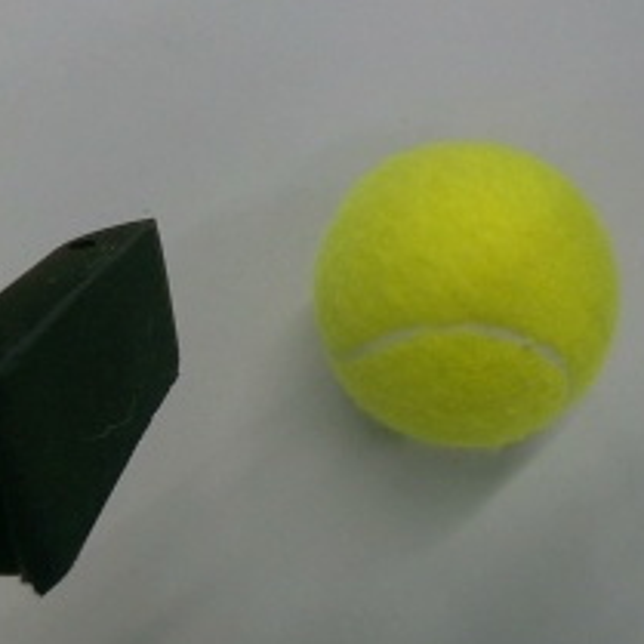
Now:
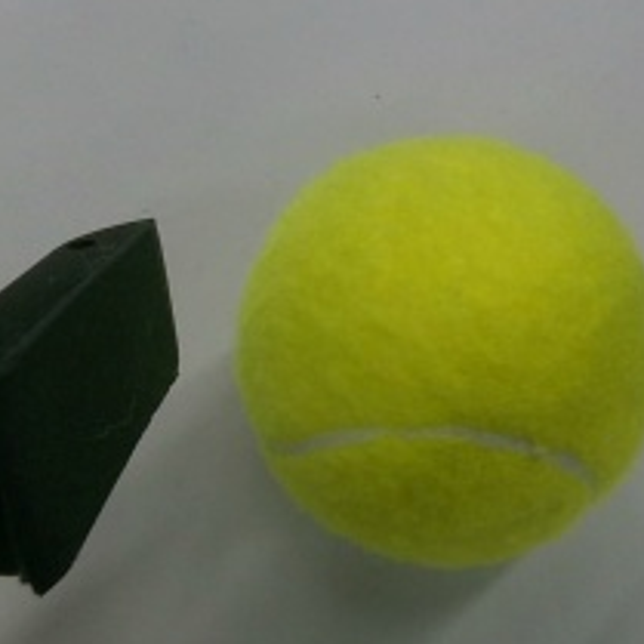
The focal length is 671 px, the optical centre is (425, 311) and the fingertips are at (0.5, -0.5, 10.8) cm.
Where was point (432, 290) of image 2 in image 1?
[456, 234]
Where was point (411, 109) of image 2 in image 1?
[429, 131]
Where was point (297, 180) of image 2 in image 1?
[342, 185]
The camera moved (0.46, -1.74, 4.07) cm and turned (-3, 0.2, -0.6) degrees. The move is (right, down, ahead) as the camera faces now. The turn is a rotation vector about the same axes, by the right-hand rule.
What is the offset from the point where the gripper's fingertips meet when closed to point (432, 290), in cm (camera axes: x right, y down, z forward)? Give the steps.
In image 1: (456, 234)
Lens distortion: small
Corrected for the turn = (456, 234) rotated by (3, -0.2, 0.6) degrees = (455, 198)
Parallax in y = 198 - 290 = -92 px
Pixels from centre = 198 - 311 = -113 px
Depth = (focal length * move down - pixels from centre * move ahead) / parallax = (671 * (-1.74) - (-113) * 4.07) / (-92) = (-1167.54 - (-459.91)) / (-92) = -707.63 / (-92) = 7.7 cm
Right of the camera = (x - centre x) * depth / focal length = (432 - 425) * 7.7 / 671 = 0.1 cm
Down from the camera = (y - centre y) * depth / focal length = (290 - 311) * 7.7 / 671 = -0.2 cm
Offset = (right, down, depth) - fingertips = (0.1, -0.2, 7.7) - (0.5, -0.5, 10.8) = (-0.4, 0.3, -3.1) cm
Between the fingers? maybe
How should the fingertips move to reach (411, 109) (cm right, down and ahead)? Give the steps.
In image 1: (429, 131)
Lens distortion: small
Corrected for the turn = (429, 131) rotated by (3, -0.2, 0.6) degrees = (429, 93)
Parallax in x = 429 - 411 = 18 px
Pixels from centre = 429 - 425 = 4 px
Depth = (focal length * move right - pixels from centre * move ahead) / parallax = (671 * 0.46 - 4 * 4.07) / 18 = (308.66 - 16.28) / 18 = 292.38 / 18 = 16.2 cm
Right of the camera = (x - centre x) * depth / focal length = (411 - 425) * 16.2 / 671 = -0.3 cm
Down from the camera = (y - centre y) * depth / focal length = (109 - 311) * 16.2 / 671 = -4.9 cm
Offset = (right, down, depth) - fingertips = (-0.3, -4.9, 16.2) - (0.5, -0.5, 10.8) = (-0.8, -4.4, 5.4) cm
Between the fingers? no
